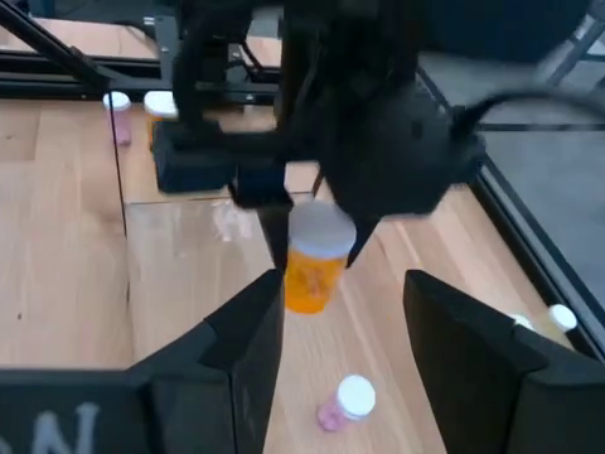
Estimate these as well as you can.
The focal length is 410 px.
[request] From the camera's point of view, which is nearer: the spot at (324, 365) or the spot at (537, 34)?
[reply] Closer: the spot at (537, 34)
[request] From the camera's point of view, is the orange bottle located at (314, 267) more than 10 centimeters away? Answer yes or no.
[reply] yes
[request] Is the spot at (204, 356) less than 20 centimeters away from where the picture was taken? Answer yes or no.
[reply] yes
[request] how far away is the spot at (555, 28) from the camera in this shot
(Unit: cm)
[reply] About 12.3 centimeters.
[request] Which is farther out, the spot at (30, 88) or the spot at (443, 305)?
[reply] The spot at (30, 88) is more distant.
[request] Can you estimate how far the spot at (204, 356) is from the orange bottle located at (314, 267) in cm?
[reply] Best guess: 19.6 centimeters.
[request] How far into the scene is the spot at (417, 180), counting from the camera in cm?
[reply] The camera is 16.9 centimeters from the spot at (417, 180).
